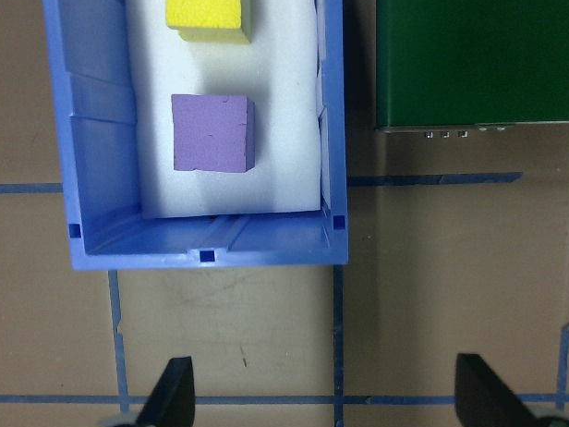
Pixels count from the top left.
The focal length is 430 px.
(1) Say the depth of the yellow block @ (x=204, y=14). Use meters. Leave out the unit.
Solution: 0.293
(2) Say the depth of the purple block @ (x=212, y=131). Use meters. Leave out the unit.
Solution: 0.305
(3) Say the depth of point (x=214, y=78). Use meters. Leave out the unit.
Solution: 0.355
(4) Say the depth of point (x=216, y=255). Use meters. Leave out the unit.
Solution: 0.277
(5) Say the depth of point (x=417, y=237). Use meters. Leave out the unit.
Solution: 0.394
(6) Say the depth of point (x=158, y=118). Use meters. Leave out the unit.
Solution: 0.363
